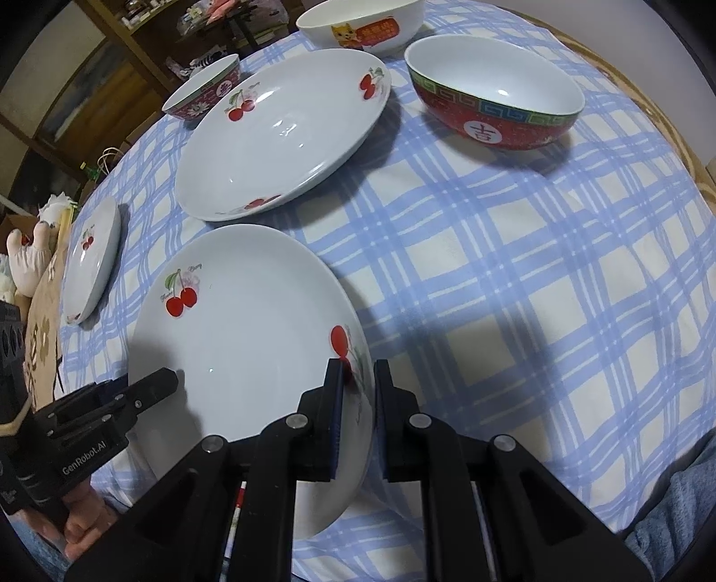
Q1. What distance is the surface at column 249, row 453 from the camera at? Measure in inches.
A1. Looks like 2.7 inches.

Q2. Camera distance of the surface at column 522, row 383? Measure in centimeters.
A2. 11.3 centimeters from the camera.

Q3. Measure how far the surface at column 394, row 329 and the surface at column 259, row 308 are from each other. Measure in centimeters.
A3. The distance is about 7.7 centimeters.

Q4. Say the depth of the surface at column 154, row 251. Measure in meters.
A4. About 0.200 meters from the camera.

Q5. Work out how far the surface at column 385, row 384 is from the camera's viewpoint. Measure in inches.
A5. Looks like 3.7 inches.

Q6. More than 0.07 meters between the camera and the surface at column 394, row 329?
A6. Yes.

